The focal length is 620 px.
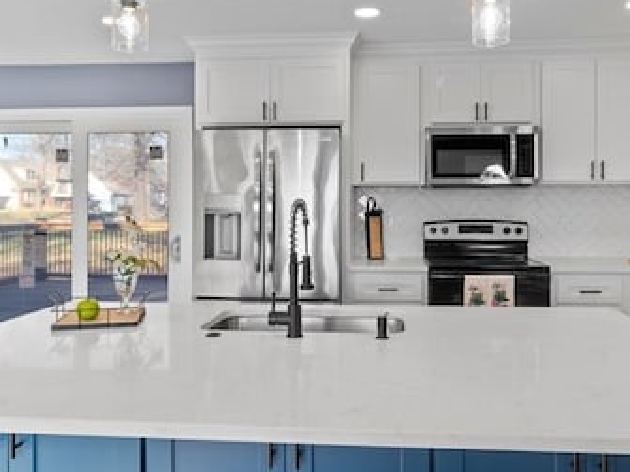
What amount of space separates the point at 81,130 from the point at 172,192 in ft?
2.78

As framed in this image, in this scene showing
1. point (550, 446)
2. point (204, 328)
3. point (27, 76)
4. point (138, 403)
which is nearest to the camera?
point (550, 446)

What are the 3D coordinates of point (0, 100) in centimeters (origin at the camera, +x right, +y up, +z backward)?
(-241, 105, -492)

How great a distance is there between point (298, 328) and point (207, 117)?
249 centimetres

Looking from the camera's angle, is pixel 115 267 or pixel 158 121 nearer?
pixel 115 267

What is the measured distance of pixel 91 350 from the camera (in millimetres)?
1898

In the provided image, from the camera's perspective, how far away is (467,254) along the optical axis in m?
4.41

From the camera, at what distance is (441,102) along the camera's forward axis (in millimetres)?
4212

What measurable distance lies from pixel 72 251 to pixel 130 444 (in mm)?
3700

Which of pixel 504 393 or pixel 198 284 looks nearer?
pixel 504 393

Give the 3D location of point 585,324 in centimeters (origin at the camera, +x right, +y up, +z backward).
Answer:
(95, -31, -215)

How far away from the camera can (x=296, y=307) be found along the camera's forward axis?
2047 millimetres

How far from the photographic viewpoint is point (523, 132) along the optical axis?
4061mm

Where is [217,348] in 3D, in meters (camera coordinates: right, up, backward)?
(-0.29, -0.34, -1.90)

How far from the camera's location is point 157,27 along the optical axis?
3.87m

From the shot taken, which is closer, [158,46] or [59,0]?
[59,0]

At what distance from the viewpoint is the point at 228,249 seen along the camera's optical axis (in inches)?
160

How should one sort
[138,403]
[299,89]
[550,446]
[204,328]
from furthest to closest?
[299,89] > [204,328] > [138,403] > [550,446]

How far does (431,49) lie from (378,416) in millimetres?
3378

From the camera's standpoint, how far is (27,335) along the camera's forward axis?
210cm

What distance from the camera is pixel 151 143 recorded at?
4.79 m

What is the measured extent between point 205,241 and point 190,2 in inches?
58.1

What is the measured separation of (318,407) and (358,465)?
0.70ft
